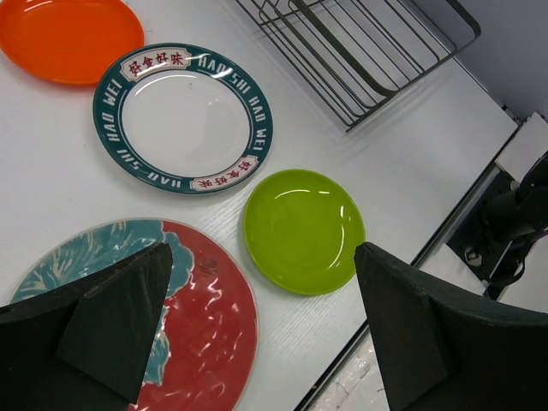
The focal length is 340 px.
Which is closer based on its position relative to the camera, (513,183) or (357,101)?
(357,101)

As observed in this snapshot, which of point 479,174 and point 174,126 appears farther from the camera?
point 479,174

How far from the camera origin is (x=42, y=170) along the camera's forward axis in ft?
1.088

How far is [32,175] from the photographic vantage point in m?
0.327

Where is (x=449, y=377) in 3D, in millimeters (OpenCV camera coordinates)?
(37, 36, 71)

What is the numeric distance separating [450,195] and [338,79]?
24.1 cm

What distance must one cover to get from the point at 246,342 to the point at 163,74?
32.0 cm

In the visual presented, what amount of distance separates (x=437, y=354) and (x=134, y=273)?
3.63 inches

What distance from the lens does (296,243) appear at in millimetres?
386

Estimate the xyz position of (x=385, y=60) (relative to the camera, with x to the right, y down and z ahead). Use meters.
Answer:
(0.181, -0.248, 0.550)

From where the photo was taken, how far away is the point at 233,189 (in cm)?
38.8

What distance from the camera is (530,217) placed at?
1.359 feet

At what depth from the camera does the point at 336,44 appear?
1.227 ft

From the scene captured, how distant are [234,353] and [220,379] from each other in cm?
2.6

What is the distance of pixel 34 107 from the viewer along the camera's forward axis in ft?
1.148

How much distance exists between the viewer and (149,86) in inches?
15.44

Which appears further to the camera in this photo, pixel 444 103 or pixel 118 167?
pixel 444 103
